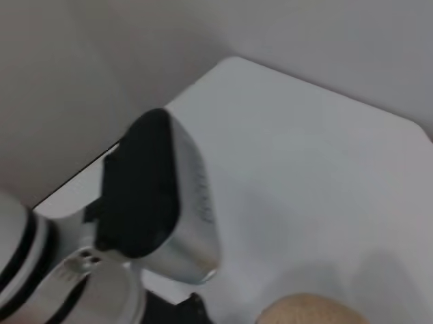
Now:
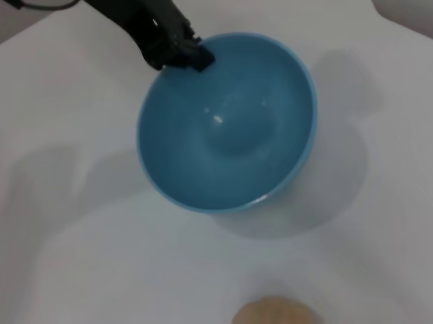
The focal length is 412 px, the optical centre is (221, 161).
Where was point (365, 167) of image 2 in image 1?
out of view
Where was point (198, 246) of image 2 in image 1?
out of view
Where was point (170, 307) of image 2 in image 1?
out of view
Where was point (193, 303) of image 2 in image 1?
out of view
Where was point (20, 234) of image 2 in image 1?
out of view
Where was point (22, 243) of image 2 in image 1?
out of view
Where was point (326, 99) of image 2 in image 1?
[407, 247]
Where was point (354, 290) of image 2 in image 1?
out of view
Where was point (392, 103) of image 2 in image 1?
out of view
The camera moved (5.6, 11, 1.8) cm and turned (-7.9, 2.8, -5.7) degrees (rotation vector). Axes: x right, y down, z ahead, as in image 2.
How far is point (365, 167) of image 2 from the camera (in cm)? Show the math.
Match in image 1: out of view, so can't triangulate
Depth ≈ 37.6 cm
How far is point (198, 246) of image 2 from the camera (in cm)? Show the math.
Match in image 1: out of view, so can't triangulate
Depth ≈ 38.0 cm
